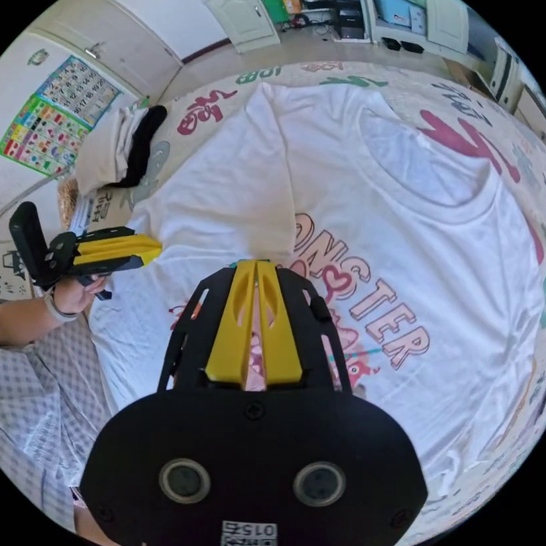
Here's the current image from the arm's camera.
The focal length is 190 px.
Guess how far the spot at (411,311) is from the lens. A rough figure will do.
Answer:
Maybe 168 mm.
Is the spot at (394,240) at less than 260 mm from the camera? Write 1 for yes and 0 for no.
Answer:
1
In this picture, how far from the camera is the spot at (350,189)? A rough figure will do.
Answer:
Somewhere near 196 mm.
